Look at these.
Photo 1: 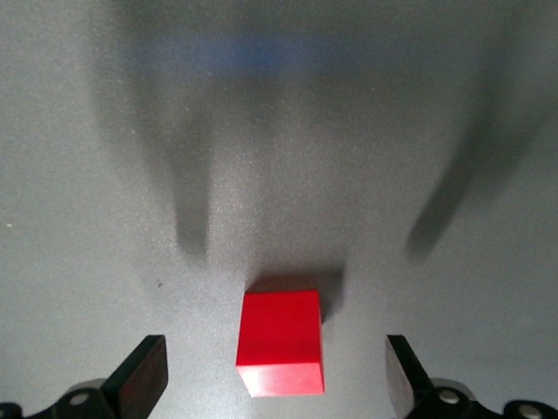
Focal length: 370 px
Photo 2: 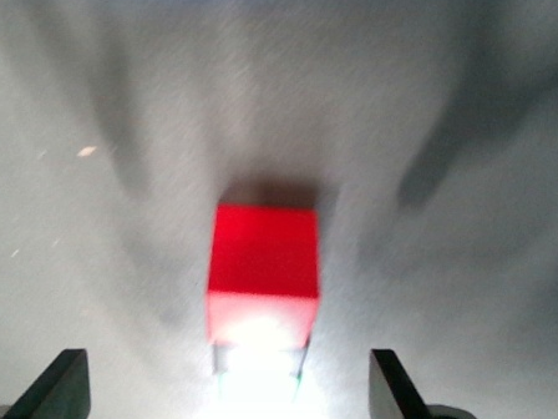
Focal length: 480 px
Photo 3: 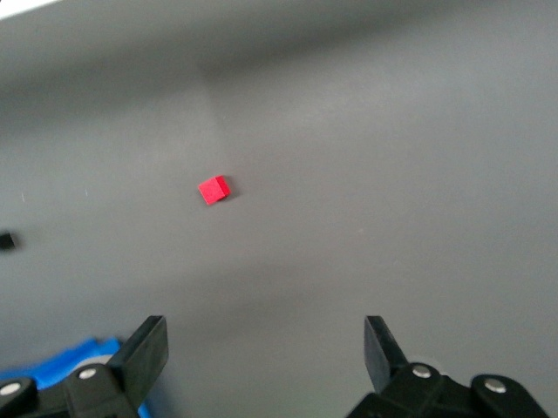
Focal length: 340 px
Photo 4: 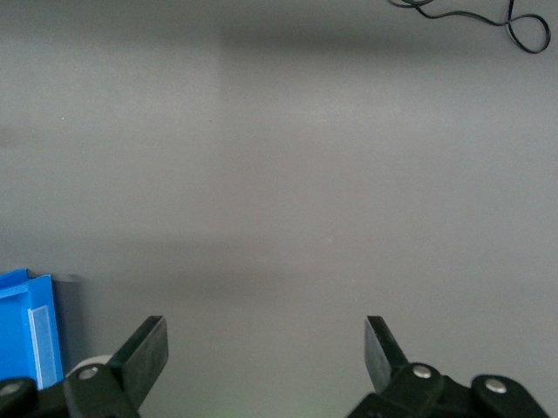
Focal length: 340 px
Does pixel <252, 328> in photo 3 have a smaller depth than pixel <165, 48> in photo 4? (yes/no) No
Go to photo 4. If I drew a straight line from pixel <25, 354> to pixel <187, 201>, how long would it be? About 427 mm
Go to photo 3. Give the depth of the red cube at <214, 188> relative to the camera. About 575 mm
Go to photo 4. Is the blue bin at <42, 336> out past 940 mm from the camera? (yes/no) No
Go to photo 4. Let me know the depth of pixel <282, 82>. About 554 mm
